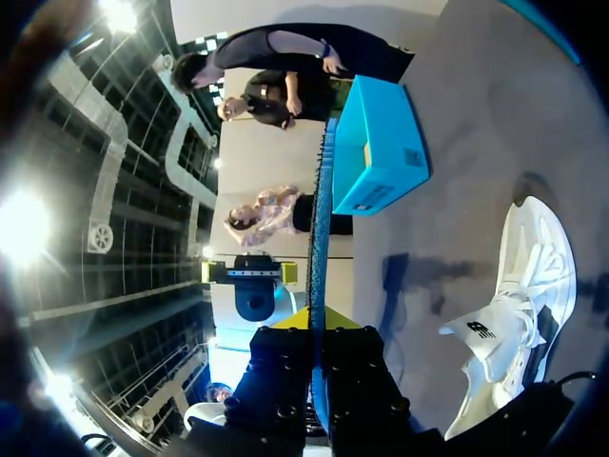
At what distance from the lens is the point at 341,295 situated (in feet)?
6.179

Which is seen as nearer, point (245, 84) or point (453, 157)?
point (453, 157)

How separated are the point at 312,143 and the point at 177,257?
4910 millimetres

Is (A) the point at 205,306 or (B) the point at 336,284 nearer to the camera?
(B) the point at 336,284

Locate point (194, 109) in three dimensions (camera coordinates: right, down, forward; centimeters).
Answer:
(-340.1, -345.1, 394.1)

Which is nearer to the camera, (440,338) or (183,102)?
(440,338)

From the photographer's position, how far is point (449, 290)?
30.2 cm

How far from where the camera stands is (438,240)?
0.349m

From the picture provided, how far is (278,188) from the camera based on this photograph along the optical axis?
1.863m

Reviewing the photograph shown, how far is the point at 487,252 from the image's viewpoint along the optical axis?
220 millimetres

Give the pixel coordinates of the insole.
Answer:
(318,228)

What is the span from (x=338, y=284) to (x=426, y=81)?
5.878 ft

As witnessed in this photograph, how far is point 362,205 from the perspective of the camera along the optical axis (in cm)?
59.3

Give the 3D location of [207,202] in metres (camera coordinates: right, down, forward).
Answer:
(-3.408, -0.986, 5.491)

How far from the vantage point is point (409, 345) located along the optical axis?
1.322ft

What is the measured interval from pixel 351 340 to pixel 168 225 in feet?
18.466

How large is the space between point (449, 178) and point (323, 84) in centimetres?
139.0

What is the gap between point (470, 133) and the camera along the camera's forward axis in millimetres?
233

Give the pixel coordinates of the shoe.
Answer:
[520, 315]
